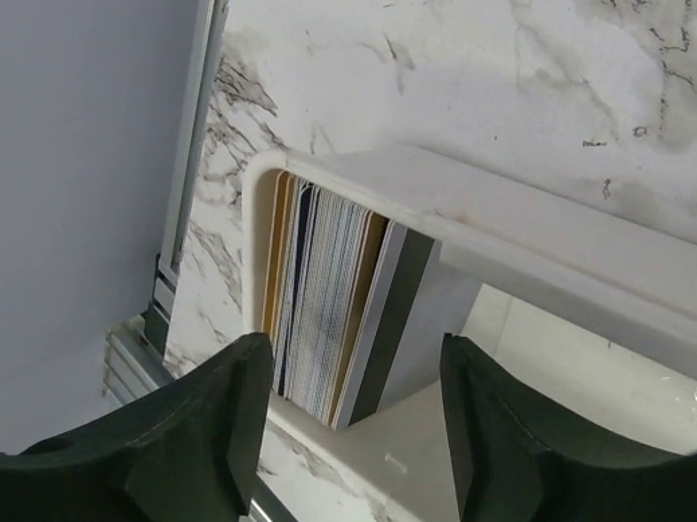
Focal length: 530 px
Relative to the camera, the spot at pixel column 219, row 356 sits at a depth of 12.6 cm.
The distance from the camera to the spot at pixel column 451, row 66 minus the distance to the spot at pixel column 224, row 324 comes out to -14.0 cm.
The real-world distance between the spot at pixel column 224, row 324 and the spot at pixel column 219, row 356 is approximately 18.7 cm.
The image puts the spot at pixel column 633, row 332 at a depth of 10.1 cm.
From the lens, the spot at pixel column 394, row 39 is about 17.7 cm away.
